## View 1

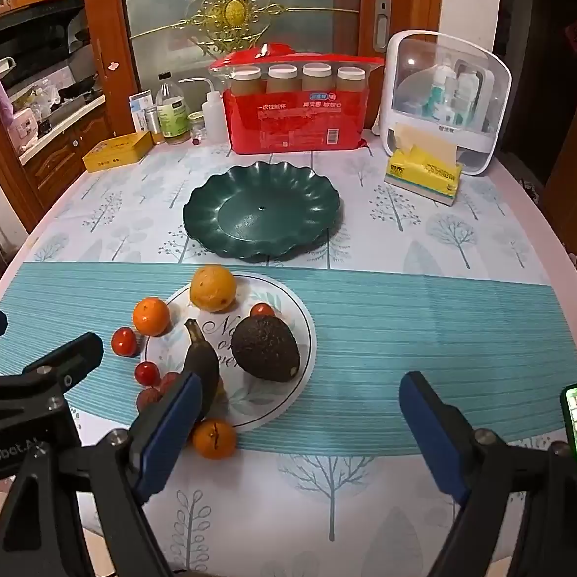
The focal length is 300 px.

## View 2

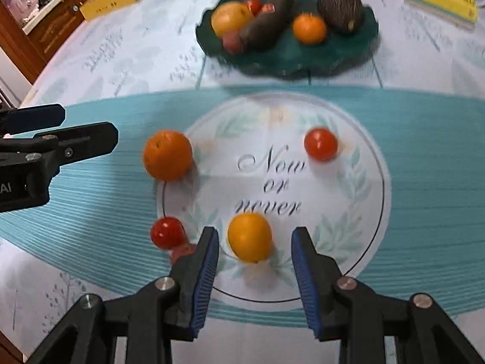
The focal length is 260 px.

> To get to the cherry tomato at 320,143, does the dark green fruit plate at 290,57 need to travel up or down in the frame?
down
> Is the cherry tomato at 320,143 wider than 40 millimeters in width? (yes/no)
no
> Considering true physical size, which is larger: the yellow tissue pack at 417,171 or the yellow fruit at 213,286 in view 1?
yellow tissue pack
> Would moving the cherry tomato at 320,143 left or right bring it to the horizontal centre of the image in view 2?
left
